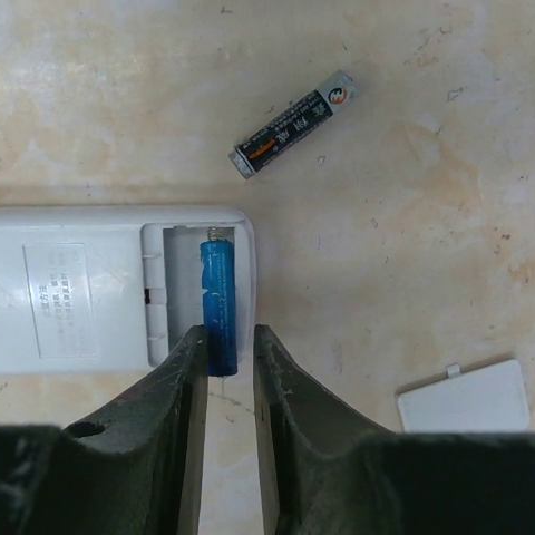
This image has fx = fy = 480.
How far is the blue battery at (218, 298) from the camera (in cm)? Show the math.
Real span: about 4.5 cm
Endpoints: (216, 231), (222, 375)
Span in the image = sqrt((222 - 216)^2 + (375 - 231)^2) = 144 px
Depth = focal length * real span / span in the image = 480 * 4.5 / 144 = 15.0 cm
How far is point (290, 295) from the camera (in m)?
0.171
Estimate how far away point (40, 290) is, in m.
0.145
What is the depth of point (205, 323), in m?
0.150
